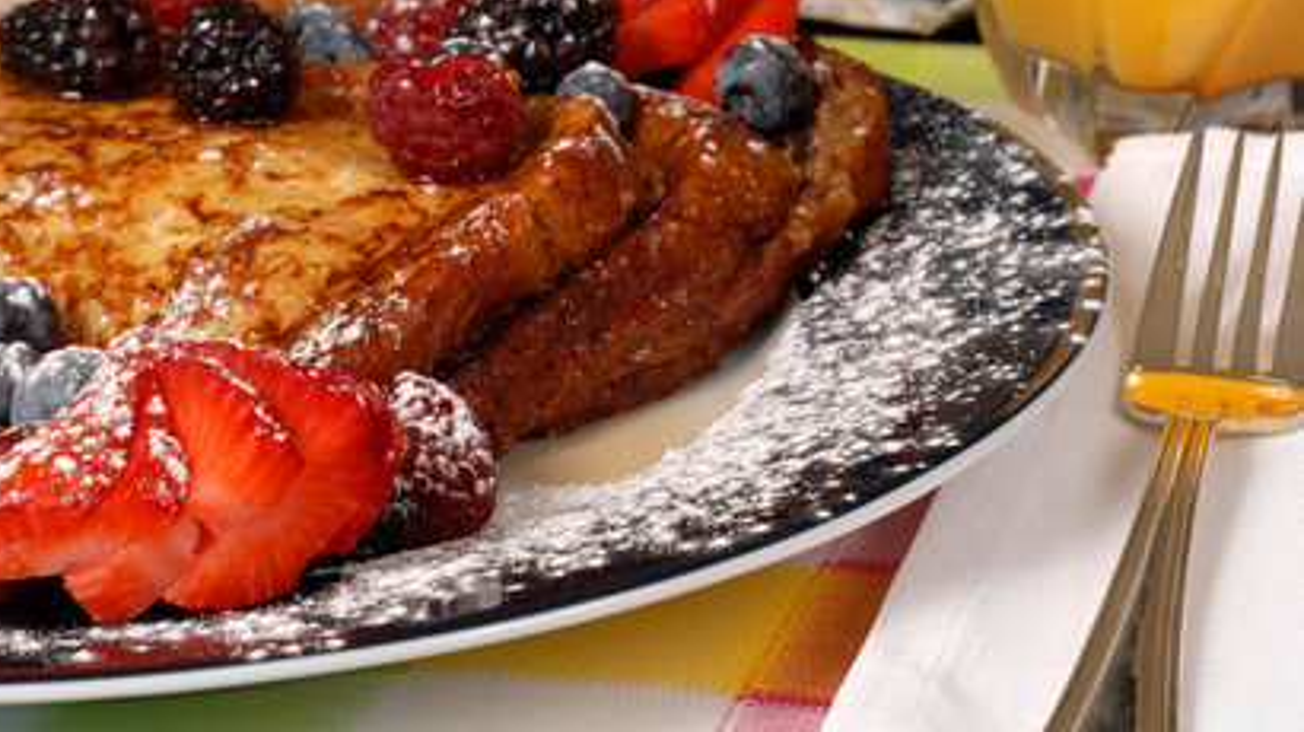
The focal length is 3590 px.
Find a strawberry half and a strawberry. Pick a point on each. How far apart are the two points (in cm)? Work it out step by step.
Strawberry half: pixel (313, 498), depth: about 42.4 cm
Strawberry: pixel (179, 482), depth: about 41.8 cm
Difference across the image: about 1.5 cm
Depth difference = 42.4 - 41.8 = 0.6 cm
Distance = sqrt(difference across the image^2 + depth difference^2) = sqrt(1.5^2 + 0.6^2) = 1.6 cm
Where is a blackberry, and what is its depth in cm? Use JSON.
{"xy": [545, 23], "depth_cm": 55.5}
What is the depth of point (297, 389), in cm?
42.6
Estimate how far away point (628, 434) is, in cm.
51.1
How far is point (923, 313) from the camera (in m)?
0.507
